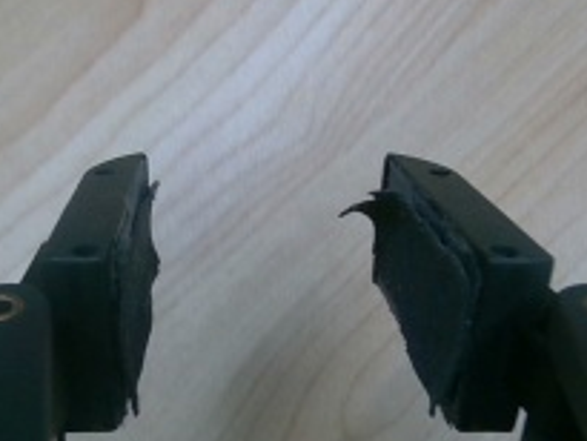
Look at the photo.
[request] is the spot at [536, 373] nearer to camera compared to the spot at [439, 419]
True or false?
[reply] true
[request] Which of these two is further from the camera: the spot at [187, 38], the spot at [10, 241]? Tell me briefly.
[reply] The spot at [187, 38], by depth.
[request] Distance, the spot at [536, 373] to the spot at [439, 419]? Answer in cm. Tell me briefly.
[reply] Approximately 5.9 cm.
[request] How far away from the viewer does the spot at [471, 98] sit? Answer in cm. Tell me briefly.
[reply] Roughly 16.9 cm.
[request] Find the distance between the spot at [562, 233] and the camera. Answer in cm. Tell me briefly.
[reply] Depth: 15.3 cm.
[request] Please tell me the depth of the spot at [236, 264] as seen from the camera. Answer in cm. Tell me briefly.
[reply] Somewhere near 15.1 cm.
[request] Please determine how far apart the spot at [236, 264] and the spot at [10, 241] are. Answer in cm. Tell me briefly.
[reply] About 5.9 cm.
